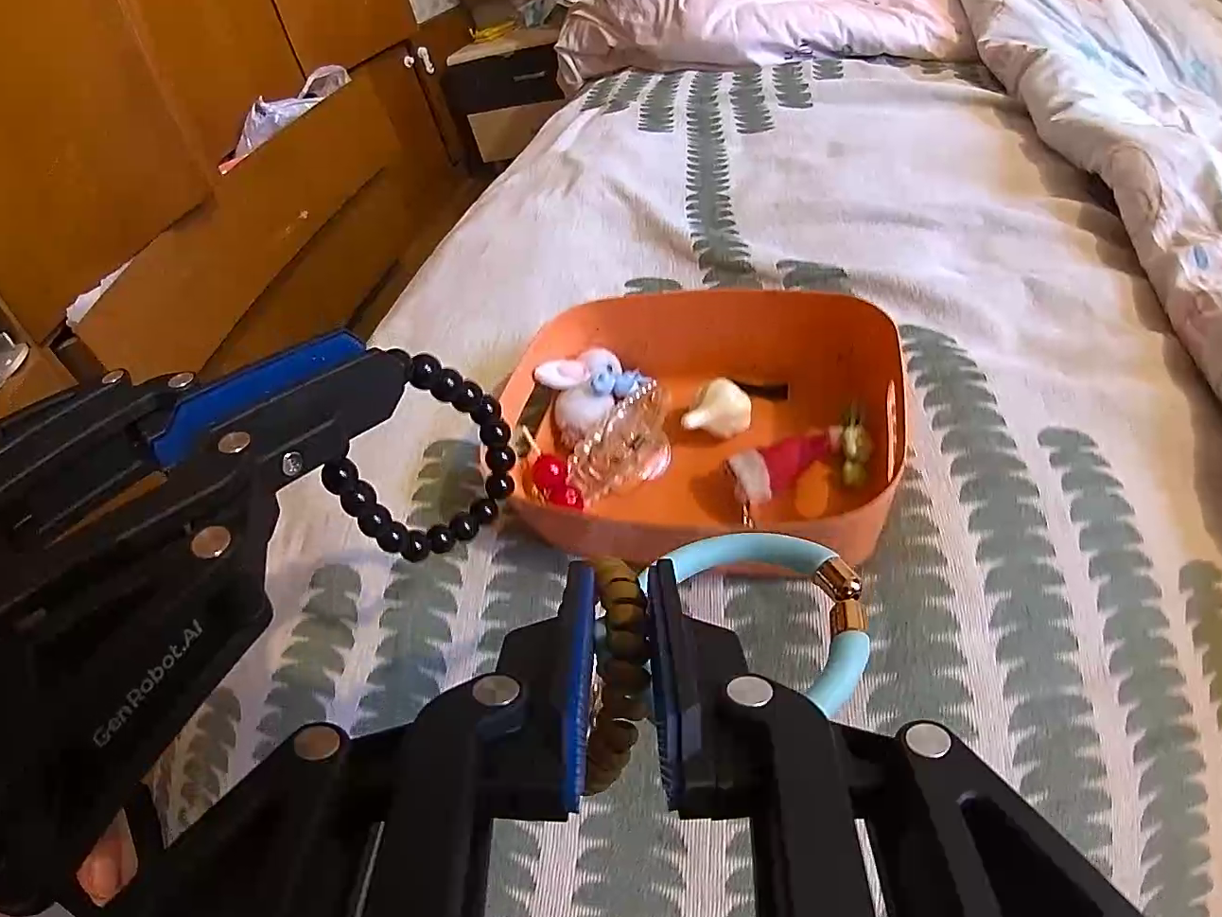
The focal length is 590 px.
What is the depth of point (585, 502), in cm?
32.5
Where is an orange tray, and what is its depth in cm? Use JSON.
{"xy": [834, 347], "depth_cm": 31.6}
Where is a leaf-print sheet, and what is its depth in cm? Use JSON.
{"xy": [1071, 591], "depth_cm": 21.2}
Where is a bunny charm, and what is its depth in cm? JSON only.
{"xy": [587, 382], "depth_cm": 33.9}
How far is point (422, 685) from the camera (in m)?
0.27
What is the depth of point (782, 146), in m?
0.58
